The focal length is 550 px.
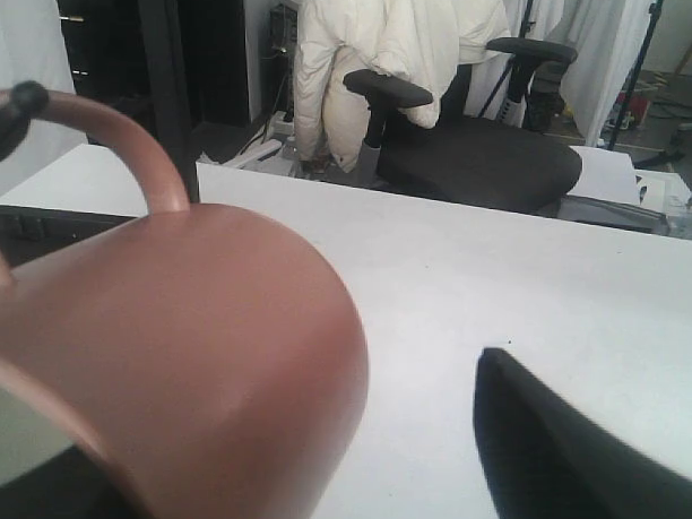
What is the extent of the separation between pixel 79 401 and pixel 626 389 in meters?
0.432

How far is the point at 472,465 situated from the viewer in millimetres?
366

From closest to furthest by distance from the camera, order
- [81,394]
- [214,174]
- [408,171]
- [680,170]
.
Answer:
[81,394], [214,174], [408,171], [680,170]

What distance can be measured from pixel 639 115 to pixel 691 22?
2.189 feet

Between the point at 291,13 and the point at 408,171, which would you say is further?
the point at 291,13

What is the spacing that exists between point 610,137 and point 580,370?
80.05 inches

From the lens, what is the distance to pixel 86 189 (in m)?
0.597

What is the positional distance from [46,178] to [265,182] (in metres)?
0.237

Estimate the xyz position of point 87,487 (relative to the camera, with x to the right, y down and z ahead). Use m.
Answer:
(-0.031, 0.028, 0.069)

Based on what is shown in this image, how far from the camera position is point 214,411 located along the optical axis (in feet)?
0.289

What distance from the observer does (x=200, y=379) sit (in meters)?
0.089

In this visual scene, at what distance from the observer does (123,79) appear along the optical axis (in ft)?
7.236

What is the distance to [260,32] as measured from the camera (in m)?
2.077

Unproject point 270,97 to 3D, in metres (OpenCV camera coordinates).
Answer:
(-0.310, -0.666, 2.268)

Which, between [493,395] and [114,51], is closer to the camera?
[493,395]

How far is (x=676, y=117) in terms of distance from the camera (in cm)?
273.9

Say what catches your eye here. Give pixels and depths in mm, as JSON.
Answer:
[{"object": "office chair", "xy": [468, 149], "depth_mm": 1427}]

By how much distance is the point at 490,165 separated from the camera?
53.61 inches
